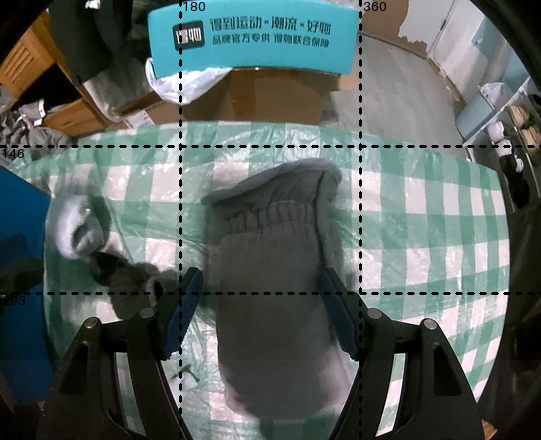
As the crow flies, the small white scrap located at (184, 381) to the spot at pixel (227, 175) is nineteen centimetres.
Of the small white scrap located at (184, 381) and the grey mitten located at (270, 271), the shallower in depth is the grey mitten.
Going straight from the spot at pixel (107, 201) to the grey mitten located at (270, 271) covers eighteen centimetres.
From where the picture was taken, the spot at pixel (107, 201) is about seventeen centimetres away.
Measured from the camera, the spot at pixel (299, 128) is seventeen centimetres away.
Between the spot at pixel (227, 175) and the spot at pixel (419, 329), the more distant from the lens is the spot at pixel (227, 175).
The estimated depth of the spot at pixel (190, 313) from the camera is nine centimetres.
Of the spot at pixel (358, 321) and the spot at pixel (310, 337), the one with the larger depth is the spot at pixel (310, 337).
